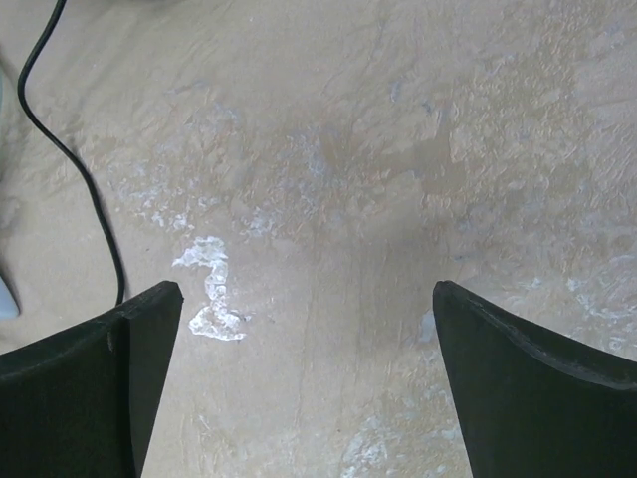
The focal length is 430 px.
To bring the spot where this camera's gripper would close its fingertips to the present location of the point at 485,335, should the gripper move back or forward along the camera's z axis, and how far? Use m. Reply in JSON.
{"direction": "back", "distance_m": 0.043}

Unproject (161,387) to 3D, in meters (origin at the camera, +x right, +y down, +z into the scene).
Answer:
(-0.048, 0.046, 0.130)

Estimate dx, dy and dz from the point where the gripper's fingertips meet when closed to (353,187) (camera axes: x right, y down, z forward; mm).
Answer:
(22, -44, 72)

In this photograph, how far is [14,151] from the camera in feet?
0.89

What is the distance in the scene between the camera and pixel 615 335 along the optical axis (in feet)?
0.64

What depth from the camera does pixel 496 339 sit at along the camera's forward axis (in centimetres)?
10.0

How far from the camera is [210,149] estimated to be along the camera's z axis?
239 millimetres

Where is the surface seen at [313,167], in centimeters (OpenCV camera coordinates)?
(-0.3, -3.7, 22.6)

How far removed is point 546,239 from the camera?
200 mm

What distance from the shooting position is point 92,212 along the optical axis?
257 millimetres

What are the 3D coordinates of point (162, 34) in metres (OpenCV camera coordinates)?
(-0.089, -0.117, 0.247)

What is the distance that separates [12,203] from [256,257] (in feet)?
0.56

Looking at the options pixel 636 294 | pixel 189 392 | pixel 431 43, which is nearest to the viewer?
pixel 636 294

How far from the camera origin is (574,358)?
0.268ft

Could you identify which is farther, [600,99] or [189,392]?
[189,392]

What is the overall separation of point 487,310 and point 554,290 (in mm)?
109

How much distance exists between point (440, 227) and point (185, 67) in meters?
0.17

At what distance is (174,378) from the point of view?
0.798 ft

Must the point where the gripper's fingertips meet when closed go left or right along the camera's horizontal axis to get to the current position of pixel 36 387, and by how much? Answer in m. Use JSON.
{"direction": "left", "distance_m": 0.043}

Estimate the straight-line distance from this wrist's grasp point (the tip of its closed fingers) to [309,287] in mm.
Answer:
77

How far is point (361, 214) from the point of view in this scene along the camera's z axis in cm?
22.0

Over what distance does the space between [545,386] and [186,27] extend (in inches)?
9.81

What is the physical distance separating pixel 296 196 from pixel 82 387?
15.7cm

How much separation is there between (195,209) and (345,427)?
14.2 centimetres

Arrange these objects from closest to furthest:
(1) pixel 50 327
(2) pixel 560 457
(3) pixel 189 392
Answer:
1. (2) pixel 560 457
2. (3) pixel 189 392
3. (1) pixel 50 327

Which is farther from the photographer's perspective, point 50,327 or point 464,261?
point 50,327

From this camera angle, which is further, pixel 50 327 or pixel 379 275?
pixel 50 327
